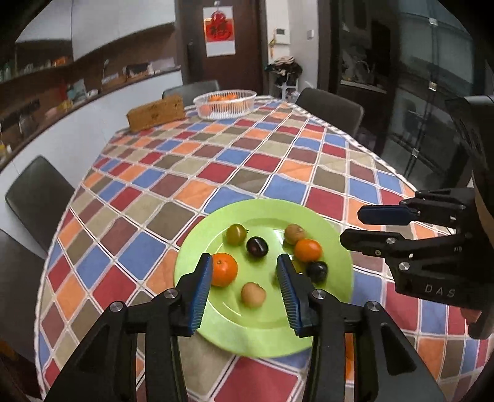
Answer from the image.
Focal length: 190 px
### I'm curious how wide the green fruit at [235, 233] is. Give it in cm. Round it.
3 centimetres

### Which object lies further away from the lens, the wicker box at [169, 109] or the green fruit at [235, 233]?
the wicker box

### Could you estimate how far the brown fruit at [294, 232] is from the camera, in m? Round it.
0.24 metres

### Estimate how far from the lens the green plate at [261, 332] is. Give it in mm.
166 millimetres

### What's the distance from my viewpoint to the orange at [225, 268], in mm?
201 millimetres

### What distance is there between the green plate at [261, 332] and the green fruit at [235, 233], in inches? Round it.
5 inches

